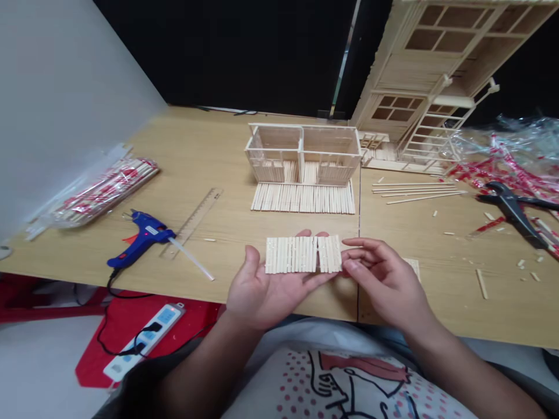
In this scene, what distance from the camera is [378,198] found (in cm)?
38.3

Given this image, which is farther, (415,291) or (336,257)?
(336,257)

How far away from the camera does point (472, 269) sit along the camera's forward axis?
11.48 inches

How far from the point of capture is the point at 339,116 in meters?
0.528

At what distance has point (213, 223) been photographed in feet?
1.246

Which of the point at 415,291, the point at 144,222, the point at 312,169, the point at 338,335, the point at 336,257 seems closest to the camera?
the point at 415,291

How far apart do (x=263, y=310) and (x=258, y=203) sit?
0.812 feet

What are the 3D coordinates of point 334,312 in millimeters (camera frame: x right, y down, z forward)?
(85, 208, 270)

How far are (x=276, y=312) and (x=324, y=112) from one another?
63.0cm

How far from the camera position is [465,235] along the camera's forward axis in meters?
0.325

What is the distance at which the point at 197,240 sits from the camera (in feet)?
1.190

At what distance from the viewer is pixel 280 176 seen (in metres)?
0.387

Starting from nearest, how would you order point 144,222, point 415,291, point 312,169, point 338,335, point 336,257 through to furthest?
point 415,291, point 336,257, point 338,335, point 144,222, point 312,169

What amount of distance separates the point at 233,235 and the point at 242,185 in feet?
0.490

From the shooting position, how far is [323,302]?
0.915 feet

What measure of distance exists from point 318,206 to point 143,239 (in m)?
0.330

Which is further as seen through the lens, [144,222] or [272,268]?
[144,222]

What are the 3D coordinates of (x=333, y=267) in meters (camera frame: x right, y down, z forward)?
(0.068, 0.098, 0.226)

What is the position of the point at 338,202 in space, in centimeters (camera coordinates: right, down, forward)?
(12.4, -2.0, 37.7)

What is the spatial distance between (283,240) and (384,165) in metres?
0.362

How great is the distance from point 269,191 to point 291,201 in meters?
0.058

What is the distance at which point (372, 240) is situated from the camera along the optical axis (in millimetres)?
220

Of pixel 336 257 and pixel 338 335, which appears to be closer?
pixel 336 257
